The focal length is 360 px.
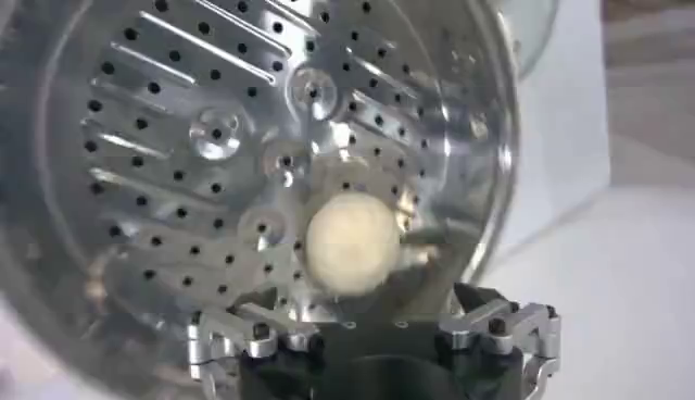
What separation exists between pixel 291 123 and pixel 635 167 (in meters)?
0.73

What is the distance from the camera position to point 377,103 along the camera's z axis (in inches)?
10.78

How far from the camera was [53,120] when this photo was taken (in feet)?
0.64

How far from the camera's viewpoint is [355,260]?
0.24 metres

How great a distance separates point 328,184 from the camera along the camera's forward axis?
10.63 inches

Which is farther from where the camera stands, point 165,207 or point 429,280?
point 429,280

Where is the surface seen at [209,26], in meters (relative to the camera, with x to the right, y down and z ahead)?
(-0.087, -0.110, 0.218)

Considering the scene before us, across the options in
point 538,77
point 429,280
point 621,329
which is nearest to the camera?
point 429,280

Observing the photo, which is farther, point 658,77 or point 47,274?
point 658,77

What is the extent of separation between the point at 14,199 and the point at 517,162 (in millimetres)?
295

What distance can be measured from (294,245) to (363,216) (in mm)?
59

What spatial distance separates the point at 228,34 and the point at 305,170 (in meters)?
0.10

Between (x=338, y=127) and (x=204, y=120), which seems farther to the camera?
(x=338, y=127)

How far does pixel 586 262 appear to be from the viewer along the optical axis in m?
0.52

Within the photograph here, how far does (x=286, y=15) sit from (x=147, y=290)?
0.20 m

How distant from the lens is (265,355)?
0.12 m

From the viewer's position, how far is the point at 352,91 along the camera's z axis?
0.26 meters

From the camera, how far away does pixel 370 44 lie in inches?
10.34

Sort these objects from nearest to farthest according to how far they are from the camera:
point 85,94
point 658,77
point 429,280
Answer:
point 85,94 < point 429,280 < point 658,77

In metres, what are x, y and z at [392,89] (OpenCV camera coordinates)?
(0.033, -0.090, 0.277)

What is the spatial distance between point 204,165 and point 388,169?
0.14 metres

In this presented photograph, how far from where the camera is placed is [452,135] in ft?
0.96

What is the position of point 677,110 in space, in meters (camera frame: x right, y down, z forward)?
(0.733, -0.212, 0.784)
